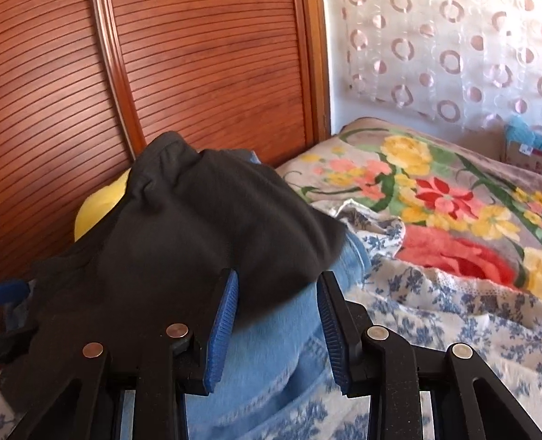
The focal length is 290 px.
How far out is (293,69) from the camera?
94.3 cm

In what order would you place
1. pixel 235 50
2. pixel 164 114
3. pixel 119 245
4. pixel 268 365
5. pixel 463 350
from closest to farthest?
pixel 463 350
pixel 268 365
pixel 119 245
pixel 164 114
pixel 235 50

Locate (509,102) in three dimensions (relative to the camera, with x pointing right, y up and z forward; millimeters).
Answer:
(1343, 641, 1095)

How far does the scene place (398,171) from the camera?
2.875 ft

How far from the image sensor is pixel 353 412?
17.7 centimetres

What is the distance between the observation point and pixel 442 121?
148.2cm

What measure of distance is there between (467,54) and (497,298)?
1442 millimetres

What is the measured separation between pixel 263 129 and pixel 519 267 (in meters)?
0.903

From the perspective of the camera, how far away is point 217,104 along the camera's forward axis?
0.785m

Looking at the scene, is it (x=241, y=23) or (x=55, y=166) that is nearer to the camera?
(x=55, y=166)

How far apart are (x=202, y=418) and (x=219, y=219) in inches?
4.37

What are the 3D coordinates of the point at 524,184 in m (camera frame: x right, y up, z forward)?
(0.896, 0.109, 0.715)

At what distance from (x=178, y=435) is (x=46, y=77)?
28.49 inches

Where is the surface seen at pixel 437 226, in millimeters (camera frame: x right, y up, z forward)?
(444, -21, 677)

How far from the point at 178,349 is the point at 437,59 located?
1844 millimetres

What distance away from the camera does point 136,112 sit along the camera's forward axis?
61.6 cm

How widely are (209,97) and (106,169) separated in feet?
1.149

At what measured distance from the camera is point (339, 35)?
1630 mm

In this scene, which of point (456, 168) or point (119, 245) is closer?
point (119, 245)

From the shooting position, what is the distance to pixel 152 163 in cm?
17.4

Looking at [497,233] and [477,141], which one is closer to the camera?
[497,233]

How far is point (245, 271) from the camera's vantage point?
0.455 feet

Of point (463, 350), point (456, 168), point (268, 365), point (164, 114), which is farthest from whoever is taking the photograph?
point (456, 168)
